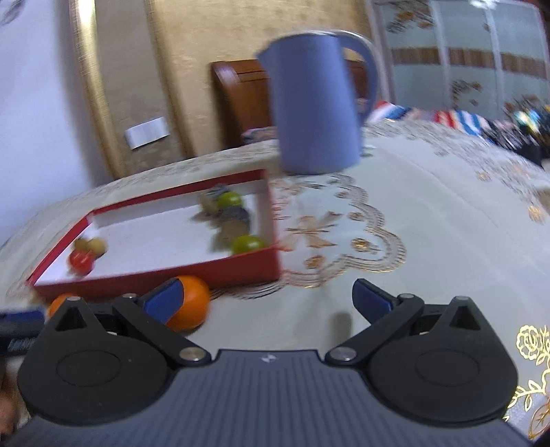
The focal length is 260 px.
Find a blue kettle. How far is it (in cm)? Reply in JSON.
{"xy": [318, 120], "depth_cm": 36.6}
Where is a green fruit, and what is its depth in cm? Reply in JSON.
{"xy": [249, 242], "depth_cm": 20.7}
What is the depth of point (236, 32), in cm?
118.0
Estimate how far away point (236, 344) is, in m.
0.158
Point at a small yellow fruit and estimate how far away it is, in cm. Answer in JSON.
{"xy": [96, 246], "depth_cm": 28.8}
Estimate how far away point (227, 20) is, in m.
1.117
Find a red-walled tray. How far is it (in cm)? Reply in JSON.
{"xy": [159, 236], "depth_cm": 31.0}
